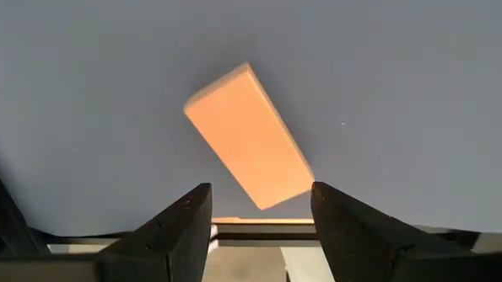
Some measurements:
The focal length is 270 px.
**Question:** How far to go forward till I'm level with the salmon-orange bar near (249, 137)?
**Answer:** 0.019 m

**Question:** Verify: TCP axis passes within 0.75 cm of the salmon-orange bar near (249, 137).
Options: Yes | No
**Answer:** No

